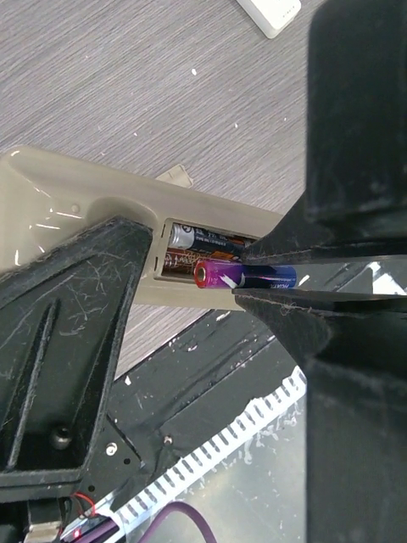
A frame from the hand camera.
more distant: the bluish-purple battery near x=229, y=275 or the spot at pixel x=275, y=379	The spot at pixel x=275, y=379
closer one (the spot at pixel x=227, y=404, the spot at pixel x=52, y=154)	The spot at pixel x=52, y=154
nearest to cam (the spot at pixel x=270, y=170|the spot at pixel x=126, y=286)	The spot at pixel x=126, y=286
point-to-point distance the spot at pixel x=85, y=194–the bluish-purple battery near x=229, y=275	57 millimetres
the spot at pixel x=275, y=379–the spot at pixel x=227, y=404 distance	53 millimetres
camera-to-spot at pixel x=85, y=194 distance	119 millimetres
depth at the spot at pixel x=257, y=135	352 millimetres
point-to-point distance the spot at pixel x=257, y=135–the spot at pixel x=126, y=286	278 millimetres
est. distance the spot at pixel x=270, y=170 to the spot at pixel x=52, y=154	272 millimetres
